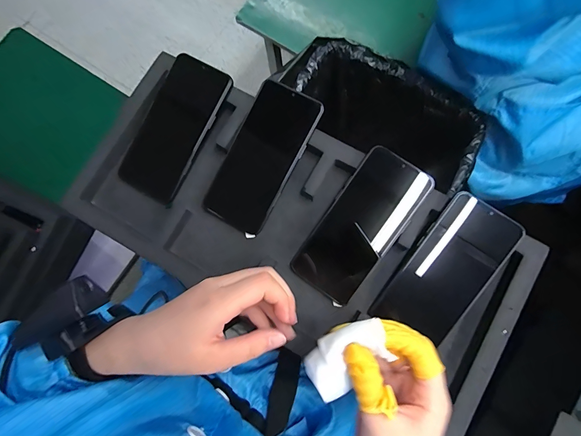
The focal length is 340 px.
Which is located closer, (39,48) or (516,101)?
(516,101)

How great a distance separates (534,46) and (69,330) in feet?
1.58

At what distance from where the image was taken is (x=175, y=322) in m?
0.24

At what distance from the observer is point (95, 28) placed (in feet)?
4.30

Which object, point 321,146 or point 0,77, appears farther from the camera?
point 0,77

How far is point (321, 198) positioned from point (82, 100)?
648mm

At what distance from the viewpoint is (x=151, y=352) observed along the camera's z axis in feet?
0.80

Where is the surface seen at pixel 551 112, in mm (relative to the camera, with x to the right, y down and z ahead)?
(371, -150, 491)

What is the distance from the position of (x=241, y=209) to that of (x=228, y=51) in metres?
1.10

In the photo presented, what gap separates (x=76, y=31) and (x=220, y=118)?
1.33 m

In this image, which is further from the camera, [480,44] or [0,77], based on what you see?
[0,77]

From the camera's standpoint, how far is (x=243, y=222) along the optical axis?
39.3 cm

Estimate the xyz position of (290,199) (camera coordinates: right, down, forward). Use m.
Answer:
(0.000, -0.021, 0.398)

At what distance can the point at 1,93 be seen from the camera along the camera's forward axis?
0.73 metres

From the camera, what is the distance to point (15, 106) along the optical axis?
2.371 feet

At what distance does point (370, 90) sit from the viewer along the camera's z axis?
2.038 ft

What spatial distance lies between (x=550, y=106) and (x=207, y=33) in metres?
1.16

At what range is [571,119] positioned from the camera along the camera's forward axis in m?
0.50

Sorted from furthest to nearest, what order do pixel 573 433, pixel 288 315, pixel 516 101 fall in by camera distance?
1. pixel 516 101
2. pixel 573 433
3. pixel 288 315

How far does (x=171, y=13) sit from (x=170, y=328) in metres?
1.38

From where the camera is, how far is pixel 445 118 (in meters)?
0.57

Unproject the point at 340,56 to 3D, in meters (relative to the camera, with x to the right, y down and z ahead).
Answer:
(0.085, -0.277, 0.587)

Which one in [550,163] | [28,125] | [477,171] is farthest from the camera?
[28,125]
